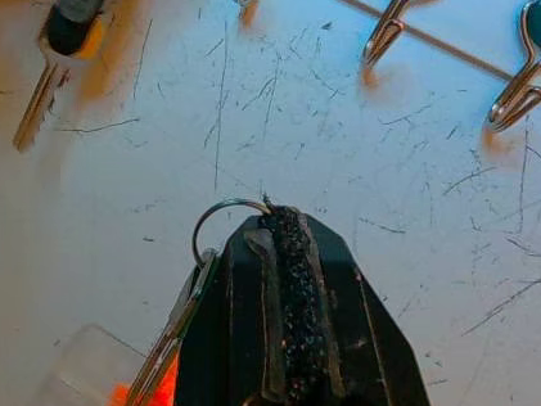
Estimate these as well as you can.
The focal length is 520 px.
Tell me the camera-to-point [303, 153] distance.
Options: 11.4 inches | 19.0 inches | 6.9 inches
6.9 inches

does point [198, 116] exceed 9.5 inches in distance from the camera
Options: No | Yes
No

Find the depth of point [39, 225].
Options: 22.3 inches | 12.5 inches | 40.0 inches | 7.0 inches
7.0 inches

